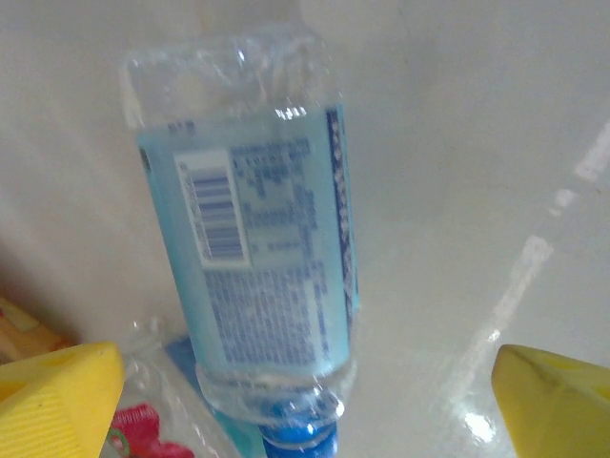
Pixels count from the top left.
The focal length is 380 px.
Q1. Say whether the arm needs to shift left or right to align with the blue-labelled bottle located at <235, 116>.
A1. left

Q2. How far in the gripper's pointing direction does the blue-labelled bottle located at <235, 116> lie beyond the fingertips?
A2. 2.2cm

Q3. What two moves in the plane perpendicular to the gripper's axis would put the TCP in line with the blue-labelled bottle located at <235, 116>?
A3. 1.7cm left, then 5.6cm up

